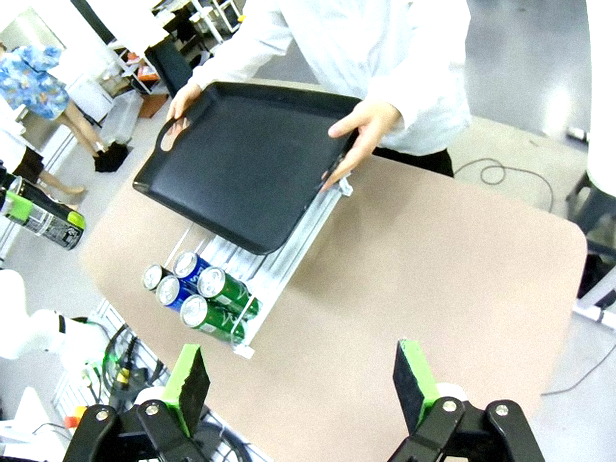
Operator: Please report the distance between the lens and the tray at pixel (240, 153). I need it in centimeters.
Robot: Close to 58.9 cm.
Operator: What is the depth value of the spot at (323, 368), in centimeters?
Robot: Its depth is about 54.9 cm.
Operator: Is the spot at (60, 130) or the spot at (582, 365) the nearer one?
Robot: The spot at (582, 365), by the look of it.
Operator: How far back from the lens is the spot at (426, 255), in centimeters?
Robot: That's 57.5 cm.
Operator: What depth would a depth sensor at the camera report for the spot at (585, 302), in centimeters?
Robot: About 105.4 cm from the camera.
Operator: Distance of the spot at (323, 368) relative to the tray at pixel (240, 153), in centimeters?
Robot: approx 39.0 cm
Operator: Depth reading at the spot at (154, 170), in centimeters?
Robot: Roughly 65.8 cm from the viewpoint.
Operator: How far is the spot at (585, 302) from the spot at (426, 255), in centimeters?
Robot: It comes to 102.7 cm.
